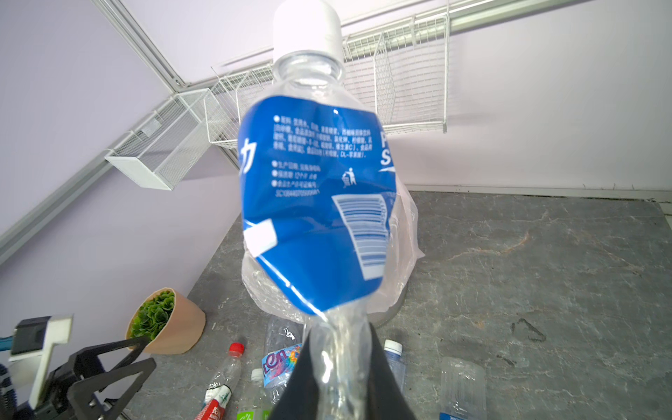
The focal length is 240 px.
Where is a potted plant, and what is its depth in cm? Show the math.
Location: (169, 318)
Edge pixels: (140, 306), (193, 345)
Size in the image = √((193 - 140)² + (345 - 306)²) = 66 px
True size ≈ 16.0 cm
Depth = focal length · true size / size in the image = 240 · 16.0 / 66 = 58.2 cm
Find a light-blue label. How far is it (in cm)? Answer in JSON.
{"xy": [318, 187], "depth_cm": 8.0}
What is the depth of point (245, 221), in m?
0.074
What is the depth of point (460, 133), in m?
0.549
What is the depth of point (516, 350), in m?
0.411
